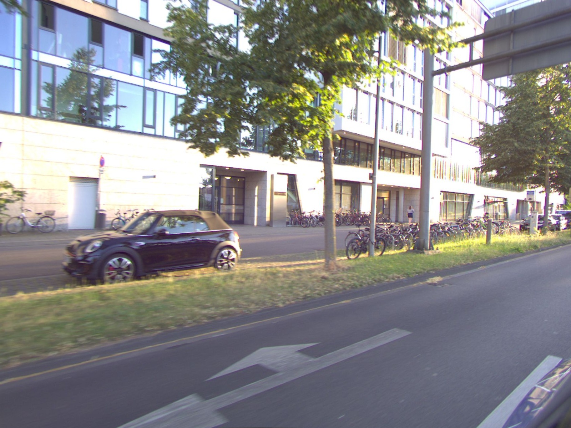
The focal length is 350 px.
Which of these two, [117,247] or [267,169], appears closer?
[117,247]

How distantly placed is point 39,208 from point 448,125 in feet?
121

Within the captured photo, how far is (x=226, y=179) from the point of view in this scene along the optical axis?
90.6 feet

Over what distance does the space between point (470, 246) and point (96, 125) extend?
17.1 meters

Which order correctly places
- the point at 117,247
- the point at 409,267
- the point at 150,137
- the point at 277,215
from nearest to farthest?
the point at 117,247
the point at 409,267
the point at 150,137
the point at 277,215

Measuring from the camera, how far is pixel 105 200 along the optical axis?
16.9 m

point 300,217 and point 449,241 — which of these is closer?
point 449,241

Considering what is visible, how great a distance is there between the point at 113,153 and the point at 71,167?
79.4 inches

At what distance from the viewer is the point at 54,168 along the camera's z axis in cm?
1531

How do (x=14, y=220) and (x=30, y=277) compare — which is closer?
(x=30, y=277)

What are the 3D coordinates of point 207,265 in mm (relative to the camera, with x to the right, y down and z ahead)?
(-1771, 1110, 7882)

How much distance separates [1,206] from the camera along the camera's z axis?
12.7 metres

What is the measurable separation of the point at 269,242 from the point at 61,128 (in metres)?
10.7

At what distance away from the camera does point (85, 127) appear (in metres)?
16.1

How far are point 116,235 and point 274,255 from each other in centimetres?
543

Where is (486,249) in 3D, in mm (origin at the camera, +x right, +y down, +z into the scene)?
(7158, 1202, 13176)

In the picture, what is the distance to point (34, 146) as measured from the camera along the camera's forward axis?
14.8m

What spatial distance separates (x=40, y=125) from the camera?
48.8ft

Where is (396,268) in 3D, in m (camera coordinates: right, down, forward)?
(2.57, 1.21, 8.49)

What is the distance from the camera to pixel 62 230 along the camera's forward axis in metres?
15.6

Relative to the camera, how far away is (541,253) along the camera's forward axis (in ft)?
46.6

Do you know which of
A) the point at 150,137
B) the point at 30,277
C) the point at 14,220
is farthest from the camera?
the point at 150,137

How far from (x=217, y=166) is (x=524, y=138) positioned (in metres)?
18.2
